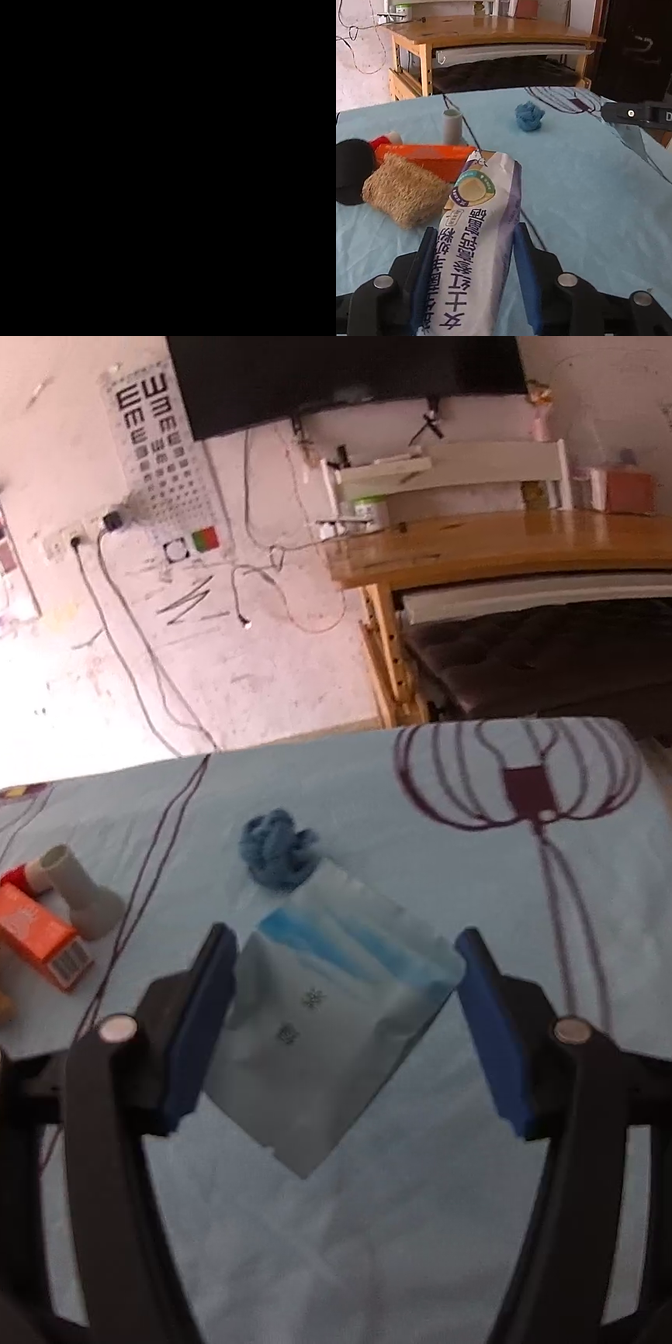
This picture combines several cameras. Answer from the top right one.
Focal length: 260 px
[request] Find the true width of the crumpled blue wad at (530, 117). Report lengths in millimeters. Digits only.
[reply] 36
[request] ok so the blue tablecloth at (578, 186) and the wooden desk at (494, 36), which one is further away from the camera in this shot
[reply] wooden desk
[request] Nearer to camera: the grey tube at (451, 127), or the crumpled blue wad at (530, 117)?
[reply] grey tube
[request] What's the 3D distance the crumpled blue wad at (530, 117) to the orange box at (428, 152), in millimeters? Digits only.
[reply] 136
